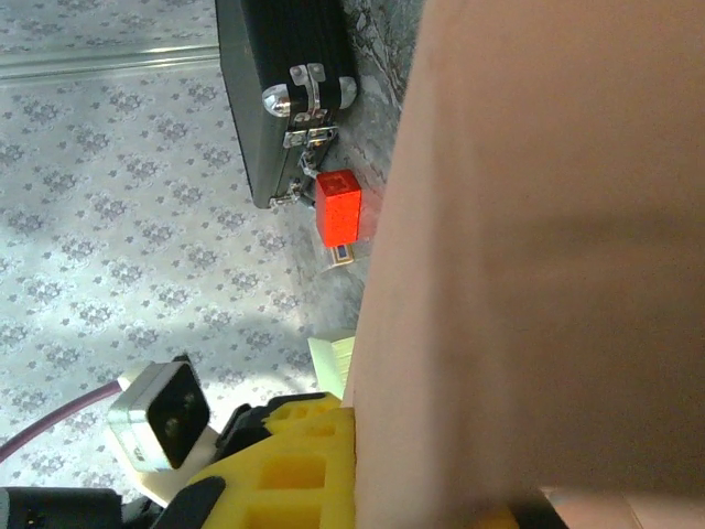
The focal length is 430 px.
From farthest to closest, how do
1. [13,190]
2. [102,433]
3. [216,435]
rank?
1. [102,433]
2. [13,190]
3. [216,435]

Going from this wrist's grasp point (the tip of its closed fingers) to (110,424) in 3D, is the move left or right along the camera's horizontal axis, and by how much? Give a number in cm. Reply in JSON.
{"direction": "left", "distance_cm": 11.7}

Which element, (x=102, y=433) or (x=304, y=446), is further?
(x=102, y=433)

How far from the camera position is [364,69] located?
28.3 cm

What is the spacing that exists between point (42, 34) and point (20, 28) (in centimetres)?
2.7

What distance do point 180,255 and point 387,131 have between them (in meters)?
0.61

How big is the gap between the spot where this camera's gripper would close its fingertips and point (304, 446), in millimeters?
23

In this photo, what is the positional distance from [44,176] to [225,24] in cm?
51.5

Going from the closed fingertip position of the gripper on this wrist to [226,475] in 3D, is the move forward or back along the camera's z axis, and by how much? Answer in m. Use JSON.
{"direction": "back", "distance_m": 0.029}

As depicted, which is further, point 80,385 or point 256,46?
point 80,385

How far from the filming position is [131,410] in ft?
0.65

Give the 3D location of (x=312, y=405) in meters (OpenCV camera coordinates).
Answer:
(-0.024, 0.082, 0.251)

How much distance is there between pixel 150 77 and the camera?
74.5 cm

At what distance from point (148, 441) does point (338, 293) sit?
0.32 metres

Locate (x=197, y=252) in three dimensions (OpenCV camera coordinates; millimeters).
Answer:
(-284, -22, 782)

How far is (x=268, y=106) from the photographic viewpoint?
28.0cm

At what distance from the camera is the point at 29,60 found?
675 millimetres

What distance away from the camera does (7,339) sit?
70.4cm

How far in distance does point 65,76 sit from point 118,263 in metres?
0.32

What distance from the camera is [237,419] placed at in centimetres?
27.0

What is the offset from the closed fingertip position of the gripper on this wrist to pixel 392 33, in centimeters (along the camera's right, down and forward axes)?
(2.0, -16.2, 14.0)

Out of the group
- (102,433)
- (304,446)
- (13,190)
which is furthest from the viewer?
(102,433)

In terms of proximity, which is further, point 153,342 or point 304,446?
point 153,342

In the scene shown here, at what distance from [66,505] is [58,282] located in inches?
23.84

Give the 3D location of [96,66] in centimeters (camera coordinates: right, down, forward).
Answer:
(-43.0, -33.1, 71.0)

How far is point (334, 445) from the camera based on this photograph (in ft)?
0.24

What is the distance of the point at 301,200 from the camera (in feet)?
1.54
